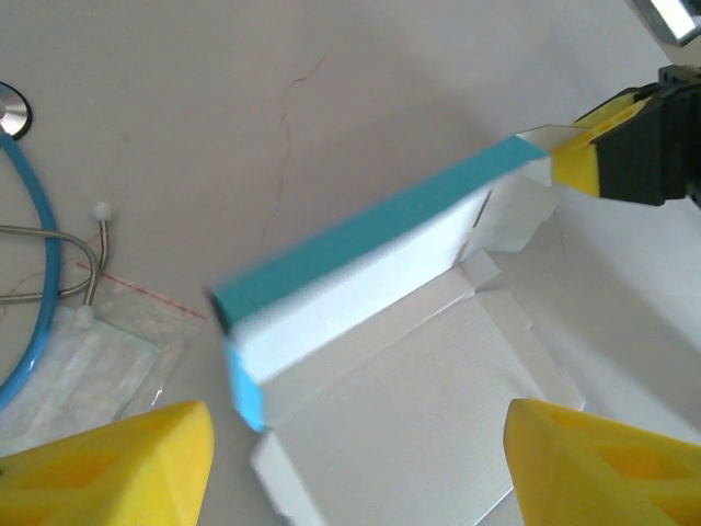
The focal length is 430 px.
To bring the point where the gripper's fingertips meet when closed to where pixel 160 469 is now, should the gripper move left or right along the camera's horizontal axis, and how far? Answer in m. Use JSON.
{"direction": "left", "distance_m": 0.034}

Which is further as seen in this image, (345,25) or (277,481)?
(345,25)

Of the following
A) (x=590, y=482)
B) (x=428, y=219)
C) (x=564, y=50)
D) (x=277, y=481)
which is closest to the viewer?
(x=590, y=482)

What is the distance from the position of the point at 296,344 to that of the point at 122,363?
0.11 meters

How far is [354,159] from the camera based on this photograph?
356 mm

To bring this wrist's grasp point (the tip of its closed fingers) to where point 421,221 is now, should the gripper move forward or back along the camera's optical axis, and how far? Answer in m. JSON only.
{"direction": "forward", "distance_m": 0.105}

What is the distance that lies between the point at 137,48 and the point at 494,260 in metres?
0.33

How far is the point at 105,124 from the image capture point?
308 millimetres

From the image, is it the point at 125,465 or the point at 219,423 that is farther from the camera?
the point at 219,423

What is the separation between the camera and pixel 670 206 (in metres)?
0.45

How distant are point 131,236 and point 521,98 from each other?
0.38m

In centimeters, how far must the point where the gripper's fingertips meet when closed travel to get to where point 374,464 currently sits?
22.4

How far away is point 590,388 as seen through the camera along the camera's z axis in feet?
1.17

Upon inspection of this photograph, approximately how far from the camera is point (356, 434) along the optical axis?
0.29m

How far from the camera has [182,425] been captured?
8.0cm

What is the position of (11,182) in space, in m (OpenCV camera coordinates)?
(-0.223, -0.052, 0.280)

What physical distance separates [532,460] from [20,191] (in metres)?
0.33

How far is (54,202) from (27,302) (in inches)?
2.70

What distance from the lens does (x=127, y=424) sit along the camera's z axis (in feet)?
0.26

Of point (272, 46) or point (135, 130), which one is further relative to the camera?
point (272, 46)

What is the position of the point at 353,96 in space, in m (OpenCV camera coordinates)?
(0.002, -0.144, 0.373)

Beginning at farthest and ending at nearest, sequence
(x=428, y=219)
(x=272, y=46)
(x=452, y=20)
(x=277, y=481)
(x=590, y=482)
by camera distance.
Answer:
(x=452, y=20) > (x=272, y=46) > (x=277, y=481) > (x=428, y=219) > (x=590, y=482)

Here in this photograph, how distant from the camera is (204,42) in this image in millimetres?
349

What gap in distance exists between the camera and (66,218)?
28.3 cm

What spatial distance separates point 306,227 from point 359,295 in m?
0.08

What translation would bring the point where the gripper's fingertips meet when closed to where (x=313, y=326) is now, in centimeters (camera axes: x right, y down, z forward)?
(-2.6, 0.6, 18.7)

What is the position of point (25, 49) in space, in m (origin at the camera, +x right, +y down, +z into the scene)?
(-0.234, -0.153, 0.307)
